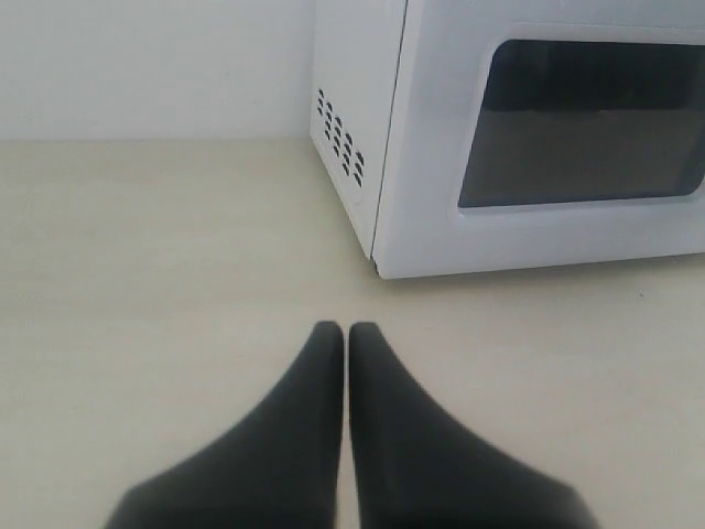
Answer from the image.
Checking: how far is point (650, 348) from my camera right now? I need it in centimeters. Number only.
39.7
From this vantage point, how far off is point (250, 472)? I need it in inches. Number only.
2.3
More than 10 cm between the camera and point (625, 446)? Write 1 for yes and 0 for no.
1
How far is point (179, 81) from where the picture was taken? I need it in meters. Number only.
0.581
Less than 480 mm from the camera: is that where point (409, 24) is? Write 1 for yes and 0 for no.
1
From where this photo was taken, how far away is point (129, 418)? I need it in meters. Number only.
0.312
